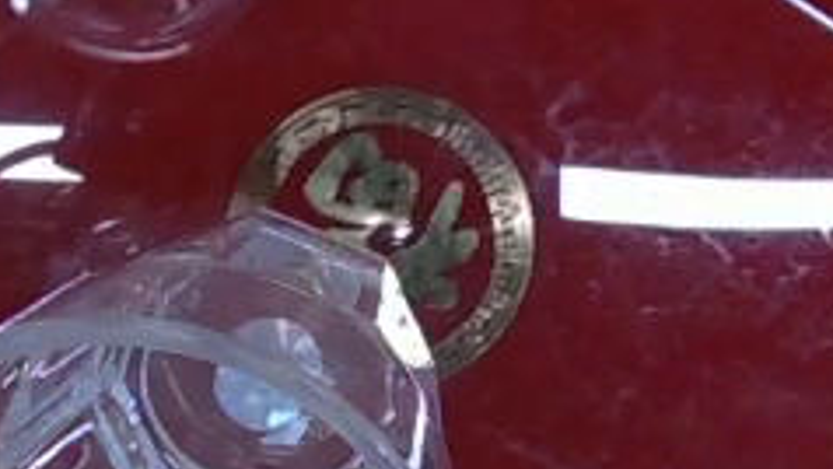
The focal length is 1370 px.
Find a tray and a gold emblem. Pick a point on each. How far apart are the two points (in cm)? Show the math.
Tray: pixel (743, 211), depth: about 26.0 cm
Gold emblem: pixel (386, 166), depth: about 24.5 cm
Gap in the image plane: about 6.7 cm
Depth gap = 26.0 - 24.5 = 1.5 cm
Straight-line distance = sqrt(gap in the image plane^2 + depth gap^2) = sqrt(6.7^2 + 1.5^2) = 6.9 cm
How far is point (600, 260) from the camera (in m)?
0.256
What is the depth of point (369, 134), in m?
0.244
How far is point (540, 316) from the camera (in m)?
0.255
